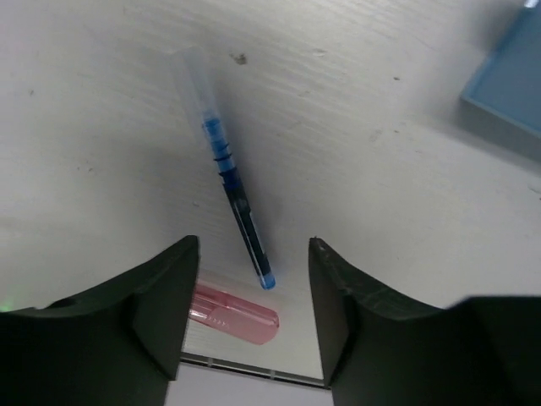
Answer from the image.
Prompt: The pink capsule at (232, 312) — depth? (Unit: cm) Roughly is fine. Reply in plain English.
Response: From where the picture was taken, the pink capsule at (232, 312) is about 22 centimetres away.

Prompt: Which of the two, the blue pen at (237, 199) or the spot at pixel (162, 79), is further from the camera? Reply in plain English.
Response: Ranking the blue pen at (237, 199) and the spot at pixel (162, 79) by depth, the farther comes out as the blue pen at (237, 199).

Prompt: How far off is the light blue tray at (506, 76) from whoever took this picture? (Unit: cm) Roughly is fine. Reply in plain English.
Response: From the lens, the light blue tray at (506, 76) is about 15 centimetres away.

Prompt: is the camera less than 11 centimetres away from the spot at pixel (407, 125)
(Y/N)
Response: N

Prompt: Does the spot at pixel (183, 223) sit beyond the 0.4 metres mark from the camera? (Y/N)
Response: N

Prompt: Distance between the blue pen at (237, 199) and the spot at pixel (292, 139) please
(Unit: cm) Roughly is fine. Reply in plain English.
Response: A string stretched from the blue pen at (237, 199) to the spot at pixel (292, 139) would measure 4 centimetres.

